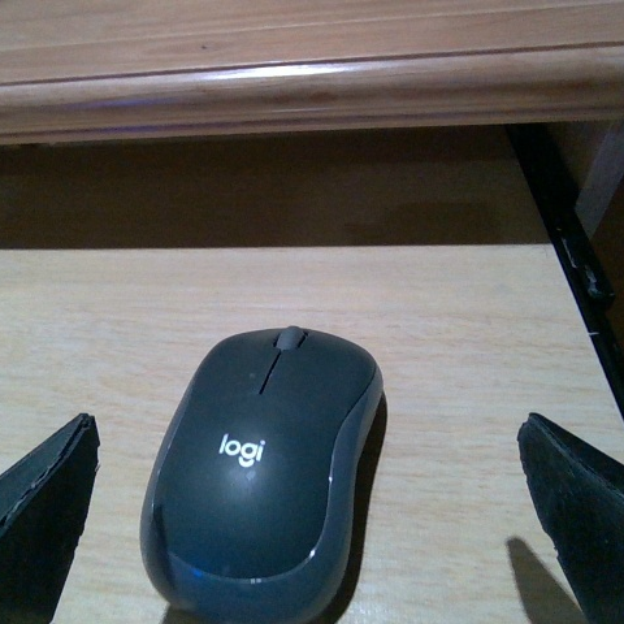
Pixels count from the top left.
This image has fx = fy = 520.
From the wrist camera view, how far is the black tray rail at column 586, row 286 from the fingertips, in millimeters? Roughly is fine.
I estimate 150 mm.
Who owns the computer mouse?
I can't tell from the photo who owns it.
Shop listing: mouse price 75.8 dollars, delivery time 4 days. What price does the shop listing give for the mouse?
The listing gives a price of 75.8 dollars.
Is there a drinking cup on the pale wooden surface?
No, there isn't.
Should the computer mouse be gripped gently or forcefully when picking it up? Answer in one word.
Gently
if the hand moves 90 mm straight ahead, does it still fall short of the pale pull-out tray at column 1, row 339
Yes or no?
yes
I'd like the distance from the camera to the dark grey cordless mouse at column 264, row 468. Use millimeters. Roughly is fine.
Somewhere near 123 mm.
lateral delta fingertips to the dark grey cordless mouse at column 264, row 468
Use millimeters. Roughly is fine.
About 7 mm to the left.
